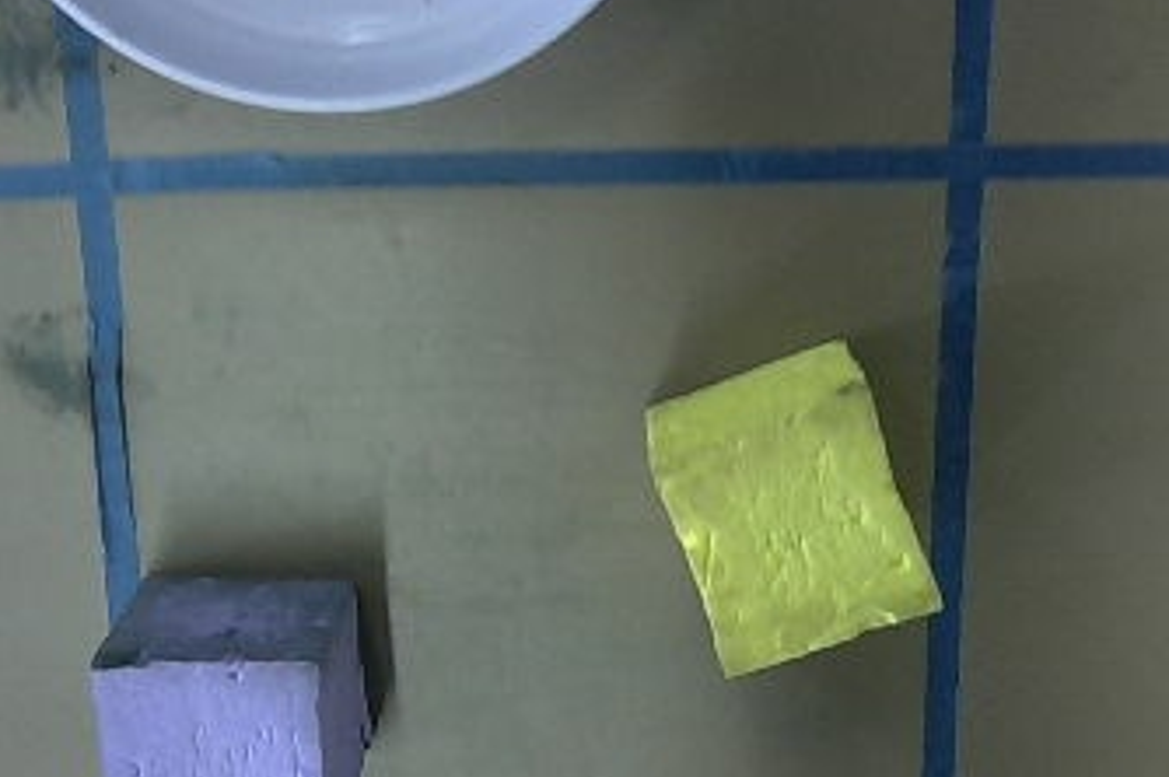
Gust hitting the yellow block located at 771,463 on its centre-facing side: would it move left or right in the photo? right
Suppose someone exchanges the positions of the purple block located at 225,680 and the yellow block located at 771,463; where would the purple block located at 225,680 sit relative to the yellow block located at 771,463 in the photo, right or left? right
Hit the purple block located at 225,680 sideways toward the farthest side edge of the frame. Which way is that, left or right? right
